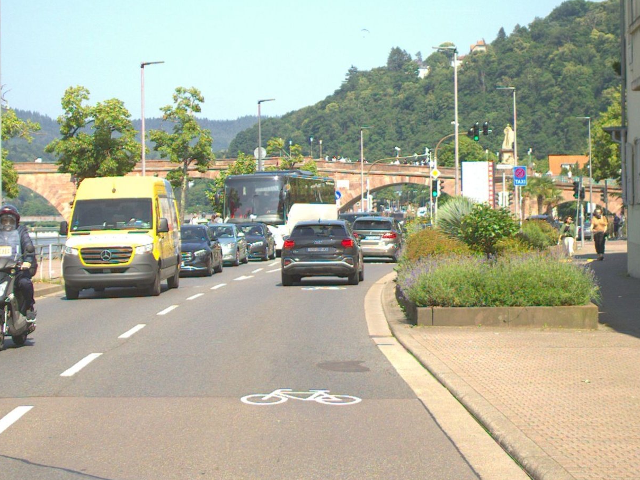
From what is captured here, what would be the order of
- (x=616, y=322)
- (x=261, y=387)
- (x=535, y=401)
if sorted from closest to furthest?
(x=535, y=401) → (x=261, y=387) → (x=616, y=322)

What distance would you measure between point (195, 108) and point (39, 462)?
68.9m

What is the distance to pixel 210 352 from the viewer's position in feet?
67.0

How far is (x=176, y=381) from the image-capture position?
16.7 metres

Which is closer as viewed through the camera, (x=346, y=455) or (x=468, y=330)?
(x=346, y=455)

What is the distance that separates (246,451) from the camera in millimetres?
11805

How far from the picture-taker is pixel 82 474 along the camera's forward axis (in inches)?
416

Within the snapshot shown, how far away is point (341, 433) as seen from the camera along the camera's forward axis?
504 inches

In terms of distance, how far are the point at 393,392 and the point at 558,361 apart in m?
3.39

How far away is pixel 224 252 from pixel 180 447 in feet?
130

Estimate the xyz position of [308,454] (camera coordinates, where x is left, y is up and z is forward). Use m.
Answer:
(0.07, -1.36, 11.59)

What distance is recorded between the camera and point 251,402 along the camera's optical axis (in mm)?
14944

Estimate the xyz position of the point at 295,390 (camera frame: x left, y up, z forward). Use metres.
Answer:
(0.22, -1.31, 15.94)

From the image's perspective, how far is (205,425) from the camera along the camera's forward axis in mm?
13272

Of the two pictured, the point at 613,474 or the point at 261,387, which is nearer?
the point at 613,474

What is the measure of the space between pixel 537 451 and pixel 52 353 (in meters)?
9.90

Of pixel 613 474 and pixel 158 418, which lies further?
pixel 158 418

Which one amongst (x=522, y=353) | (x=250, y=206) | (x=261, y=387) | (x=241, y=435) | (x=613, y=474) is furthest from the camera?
(x=250, y=206)

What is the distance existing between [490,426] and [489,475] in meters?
2.64

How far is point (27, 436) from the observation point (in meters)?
12.6

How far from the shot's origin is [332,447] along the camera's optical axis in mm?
11974

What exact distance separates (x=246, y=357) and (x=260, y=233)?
137 feet

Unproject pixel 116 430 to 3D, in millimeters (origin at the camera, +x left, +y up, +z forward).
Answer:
(1439, -1336, 12828)
